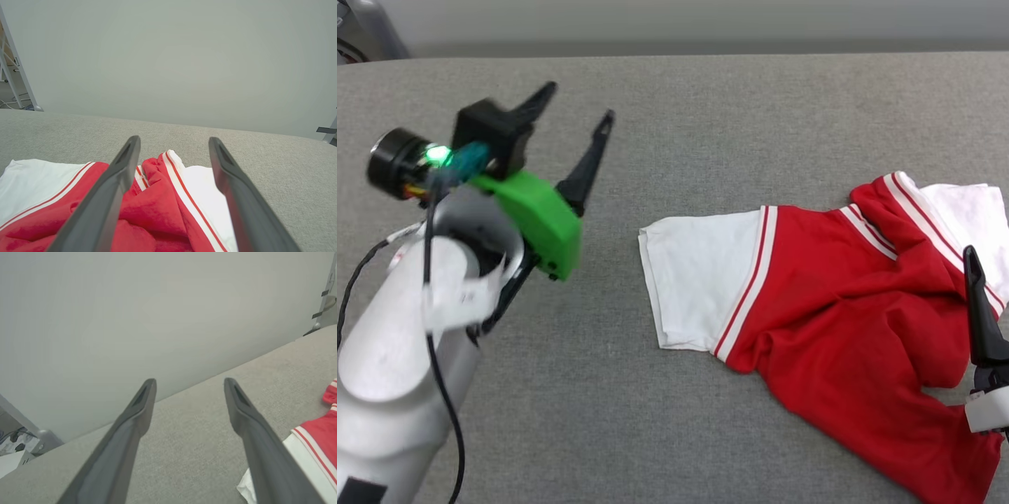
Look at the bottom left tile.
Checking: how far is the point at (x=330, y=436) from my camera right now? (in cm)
22.7
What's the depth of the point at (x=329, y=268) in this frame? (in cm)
57.1
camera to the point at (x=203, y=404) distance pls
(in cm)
34.8
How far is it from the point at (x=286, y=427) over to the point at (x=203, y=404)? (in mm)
149
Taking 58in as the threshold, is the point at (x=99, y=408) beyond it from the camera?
No
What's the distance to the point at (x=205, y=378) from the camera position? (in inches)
26.4
